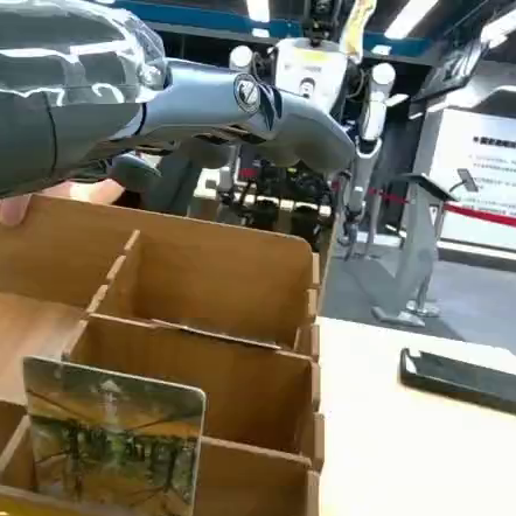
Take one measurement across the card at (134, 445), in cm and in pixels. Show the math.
Actual size ≈ 4.3 cm
Endpoints: (31, 425), (198, 458)
Apparent size = √((198 − 31)² + (458 − 425)²) = 170 px
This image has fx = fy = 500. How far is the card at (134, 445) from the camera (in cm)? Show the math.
Distance from the camera = focal length × actual size / apparent size = 500 × 4.3 / 170 = 12.6 cm
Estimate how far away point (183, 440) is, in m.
0.119
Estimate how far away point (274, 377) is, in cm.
18.0
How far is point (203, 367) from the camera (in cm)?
18.2
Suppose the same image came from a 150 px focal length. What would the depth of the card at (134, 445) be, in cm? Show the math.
Distance from the camera = focal length × actual size / apparent size = 150 × 4.3 / 170 = 3.8 cm
